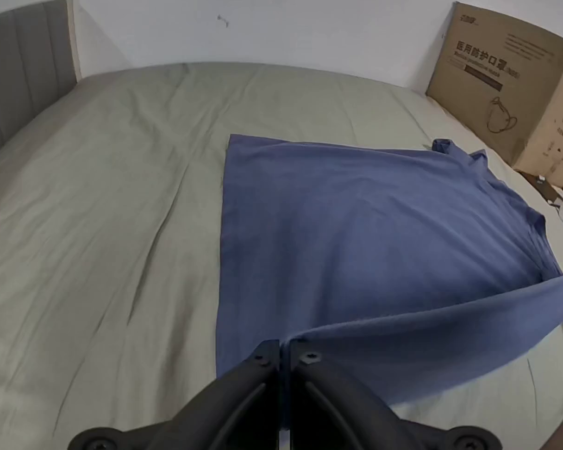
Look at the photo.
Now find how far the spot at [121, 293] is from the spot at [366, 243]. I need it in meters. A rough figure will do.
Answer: ~0.27 meters
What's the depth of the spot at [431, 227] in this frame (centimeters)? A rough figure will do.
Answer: ~34 centimeters
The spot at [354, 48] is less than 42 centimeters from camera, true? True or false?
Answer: false
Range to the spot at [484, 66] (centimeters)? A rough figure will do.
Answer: ~68 centimeters
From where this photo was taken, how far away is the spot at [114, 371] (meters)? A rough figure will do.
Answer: ~0.16 meters
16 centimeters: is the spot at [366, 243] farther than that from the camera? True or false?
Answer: true
